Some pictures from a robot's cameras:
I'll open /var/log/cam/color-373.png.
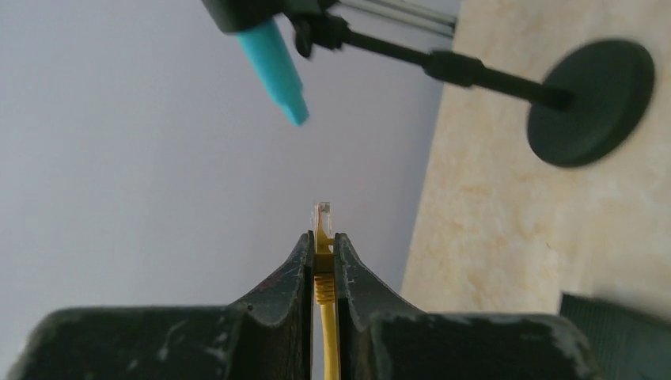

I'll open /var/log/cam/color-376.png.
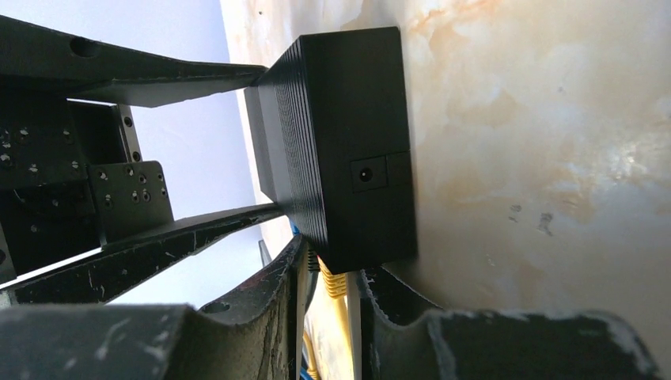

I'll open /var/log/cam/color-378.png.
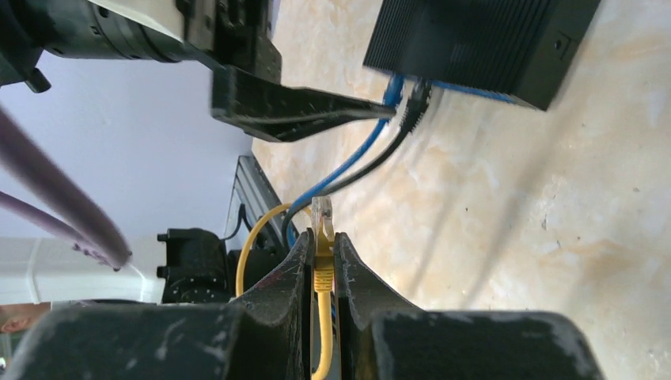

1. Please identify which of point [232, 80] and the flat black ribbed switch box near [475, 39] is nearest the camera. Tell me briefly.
Closer: point [232, 80]
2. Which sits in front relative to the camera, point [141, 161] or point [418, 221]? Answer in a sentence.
Point [418, 221] is nearer the lens.
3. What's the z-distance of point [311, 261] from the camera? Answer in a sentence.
The camera is 112 millimetres from point [311, 261].
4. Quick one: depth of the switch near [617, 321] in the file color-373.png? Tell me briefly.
Roughly 208 millimetres from the viewpoint.
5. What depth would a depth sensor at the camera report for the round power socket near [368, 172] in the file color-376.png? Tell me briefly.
Maybe 99 millimetres.
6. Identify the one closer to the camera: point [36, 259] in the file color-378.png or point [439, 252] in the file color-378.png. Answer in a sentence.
Point [439, 252] in the file color-378.png is closer to the camera.
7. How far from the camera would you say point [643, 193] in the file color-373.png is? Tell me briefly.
234 millimetres, roughly.
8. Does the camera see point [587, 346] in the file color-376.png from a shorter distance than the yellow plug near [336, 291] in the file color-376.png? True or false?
True
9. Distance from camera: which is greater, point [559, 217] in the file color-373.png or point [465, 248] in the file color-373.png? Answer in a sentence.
The farther one is point [465, 248] in the file color-373.png.
